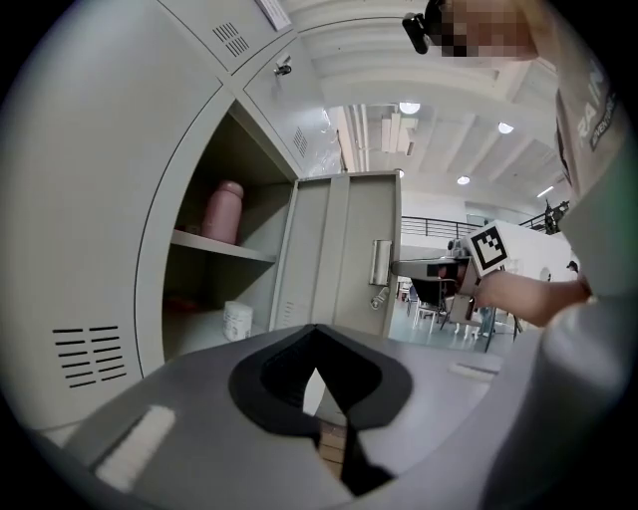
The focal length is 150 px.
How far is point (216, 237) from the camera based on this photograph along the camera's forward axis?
26.0 cm

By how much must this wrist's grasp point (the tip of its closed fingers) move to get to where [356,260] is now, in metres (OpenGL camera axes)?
(0.069, 0.041, -0.187)

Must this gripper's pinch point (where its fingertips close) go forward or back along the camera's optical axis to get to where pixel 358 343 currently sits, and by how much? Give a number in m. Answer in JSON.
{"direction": "back", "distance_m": 0.035}

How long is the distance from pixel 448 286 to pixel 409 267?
3.56 inches

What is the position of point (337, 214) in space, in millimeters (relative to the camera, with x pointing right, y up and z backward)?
(43, 87, -321)

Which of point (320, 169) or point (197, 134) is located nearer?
point (197, 134)

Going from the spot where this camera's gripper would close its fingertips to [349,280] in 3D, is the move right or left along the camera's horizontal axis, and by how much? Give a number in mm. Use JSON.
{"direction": "right", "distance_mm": 55}

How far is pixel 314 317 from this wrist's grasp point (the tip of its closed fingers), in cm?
20.9

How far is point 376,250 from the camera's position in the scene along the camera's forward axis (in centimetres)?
28.3

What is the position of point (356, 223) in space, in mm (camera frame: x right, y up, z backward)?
(81, 65, -309)

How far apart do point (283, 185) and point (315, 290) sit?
0.287 m

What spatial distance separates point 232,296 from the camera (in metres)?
0.385

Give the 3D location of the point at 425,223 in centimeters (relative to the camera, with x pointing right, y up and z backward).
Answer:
(444.7, 127.2, -541.9)

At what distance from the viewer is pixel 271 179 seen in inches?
14.66

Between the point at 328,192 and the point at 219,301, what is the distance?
1.446 ft

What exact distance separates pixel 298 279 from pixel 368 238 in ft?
0.570

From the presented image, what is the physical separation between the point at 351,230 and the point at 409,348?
0.873 feet

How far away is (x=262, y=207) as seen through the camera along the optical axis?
1.293ft

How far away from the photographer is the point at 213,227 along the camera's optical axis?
0.841 ft

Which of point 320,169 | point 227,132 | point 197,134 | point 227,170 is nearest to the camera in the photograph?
point 197,134

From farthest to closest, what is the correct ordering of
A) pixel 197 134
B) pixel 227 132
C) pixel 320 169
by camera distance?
pixel 320 169 > pixel 227 132 > pixel 197 134

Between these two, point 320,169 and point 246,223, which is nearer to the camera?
point 246,223

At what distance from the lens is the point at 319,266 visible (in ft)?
1.042

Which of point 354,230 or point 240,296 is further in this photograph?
point 240,296

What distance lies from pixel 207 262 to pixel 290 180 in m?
0.383

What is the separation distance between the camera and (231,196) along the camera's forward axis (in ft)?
0.920

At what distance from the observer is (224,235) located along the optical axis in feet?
0.895
